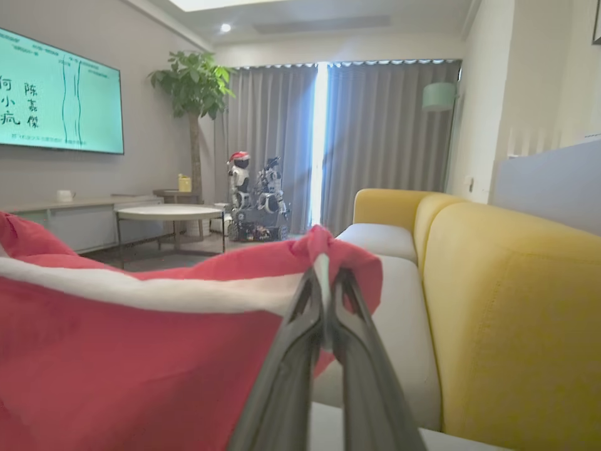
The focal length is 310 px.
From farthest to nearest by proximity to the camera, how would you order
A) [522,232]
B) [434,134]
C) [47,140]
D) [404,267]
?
[434,134] > [47,140] > [404,267] > [522,232]

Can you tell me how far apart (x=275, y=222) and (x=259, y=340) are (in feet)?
11.690

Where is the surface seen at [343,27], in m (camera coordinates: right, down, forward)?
(0.477, -2.178, 3.508)

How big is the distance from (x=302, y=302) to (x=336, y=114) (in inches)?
157.23

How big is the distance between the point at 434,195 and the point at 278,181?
185.7 cm

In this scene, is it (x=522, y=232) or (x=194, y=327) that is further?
(x=522, y=232)

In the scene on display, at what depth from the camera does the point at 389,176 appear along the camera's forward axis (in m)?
3.679

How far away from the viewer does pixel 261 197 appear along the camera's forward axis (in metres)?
3.731

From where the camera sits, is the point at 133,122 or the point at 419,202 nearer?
the point at 419,202

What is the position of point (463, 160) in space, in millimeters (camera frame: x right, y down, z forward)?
(1357, -547, 2507)

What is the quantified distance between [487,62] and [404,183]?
1.693 metres

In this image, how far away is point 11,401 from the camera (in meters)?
0.154

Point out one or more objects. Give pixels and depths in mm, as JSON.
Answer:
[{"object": "cloth", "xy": [112, 357], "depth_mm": 140}]

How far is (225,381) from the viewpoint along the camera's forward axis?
12.1 centimetres

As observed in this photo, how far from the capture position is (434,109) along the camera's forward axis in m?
3.104

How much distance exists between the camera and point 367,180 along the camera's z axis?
376.8 cm

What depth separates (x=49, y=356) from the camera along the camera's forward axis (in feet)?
0.507

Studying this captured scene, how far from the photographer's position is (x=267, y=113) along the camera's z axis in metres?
4.080
